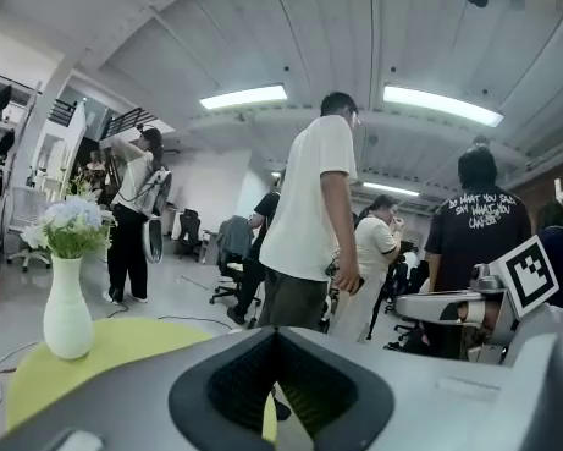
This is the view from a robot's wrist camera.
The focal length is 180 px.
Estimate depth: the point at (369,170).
3.85 m.

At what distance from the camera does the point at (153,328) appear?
0.39 m.

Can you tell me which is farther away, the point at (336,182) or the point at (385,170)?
The point at (385,170).

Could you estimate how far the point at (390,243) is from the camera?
1.20 m.

